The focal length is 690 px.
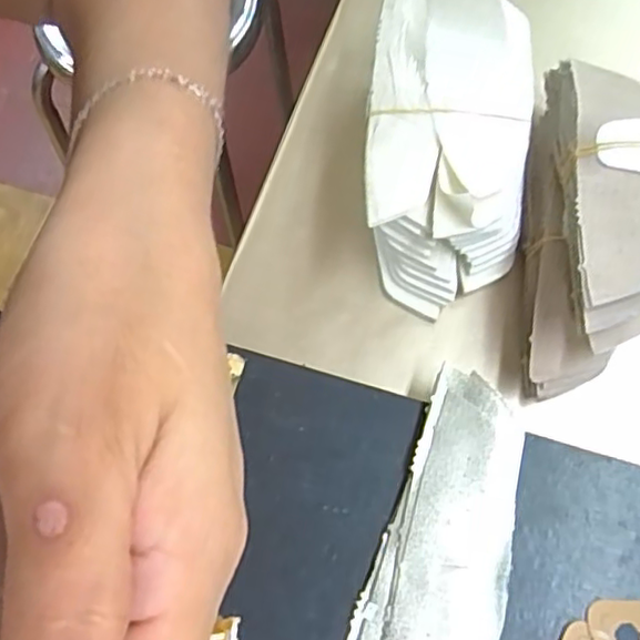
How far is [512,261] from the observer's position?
0.427 metres

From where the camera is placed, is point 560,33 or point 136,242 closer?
point 136,242

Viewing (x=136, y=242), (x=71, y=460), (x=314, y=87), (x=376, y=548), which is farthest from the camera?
(x=314, y=87)

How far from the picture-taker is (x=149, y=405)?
0.123 m

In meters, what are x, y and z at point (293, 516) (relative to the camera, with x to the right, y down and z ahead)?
(-0.014, 0.103, 0.361)

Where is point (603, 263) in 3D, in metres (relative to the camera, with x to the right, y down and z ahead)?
(0.141, -0.028, 0.346)

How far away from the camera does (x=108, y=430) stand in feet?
0.391

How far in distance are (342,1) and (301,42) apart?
111.8 cm

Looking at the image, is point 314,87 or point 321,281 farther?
point 314,87

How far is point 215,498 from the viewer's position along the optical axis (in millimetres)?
131

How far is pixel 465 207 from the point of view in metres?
0.364

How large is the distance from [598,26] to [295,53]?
1172 mm

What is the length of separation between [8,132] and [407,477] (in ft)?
4.391

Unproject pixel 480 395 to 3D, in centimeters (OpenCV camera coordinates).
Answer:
(8.6, 4.0, 36.9)

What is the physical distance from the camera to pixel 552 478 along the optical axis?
0.365 meters

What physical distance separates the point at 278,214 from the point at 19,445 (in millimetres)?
355

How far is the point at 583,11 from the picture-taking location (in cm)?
50.7

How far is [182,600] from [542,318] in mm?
307

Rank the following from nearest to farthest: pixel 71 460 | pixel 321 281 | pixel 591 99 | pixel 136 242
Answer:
pixel 71 460, pixel 136 242, pixel 591 99, pixel 321 281

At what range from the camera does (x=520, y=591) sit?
345mm

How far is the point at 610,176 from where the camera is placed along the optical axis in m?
0.362

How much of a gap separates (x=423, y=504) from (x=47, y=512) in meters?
0.266

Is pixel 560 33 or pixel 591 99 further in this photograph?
pixel 560 33
